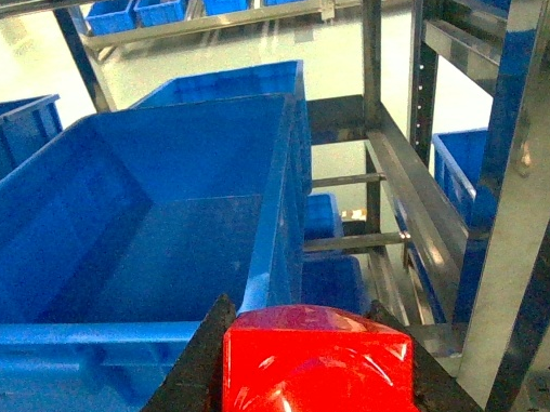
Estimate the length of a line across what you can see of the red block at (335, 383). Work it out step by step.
Actual size ≈ 3.0 cm
Endpoints: (222, 383), (413, 383)
Size in the image = 413 − 222 = 191 px
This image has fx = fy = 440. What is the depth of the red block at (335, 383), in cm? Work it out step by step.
Distance from the camera = focal length × actual size / size in the image = 440 × 3.0 / 191 = 6.9 cm
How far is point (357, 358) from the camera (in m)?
0.07
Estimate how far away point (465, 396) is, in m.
0.07
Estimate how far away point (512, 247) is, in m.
0.31
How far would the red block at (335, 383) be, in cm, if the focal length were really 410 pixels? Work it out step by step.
Distance from the camera = focal length × actual size / size in the image = 410 × 3.0 / 191 = 6.4 cm
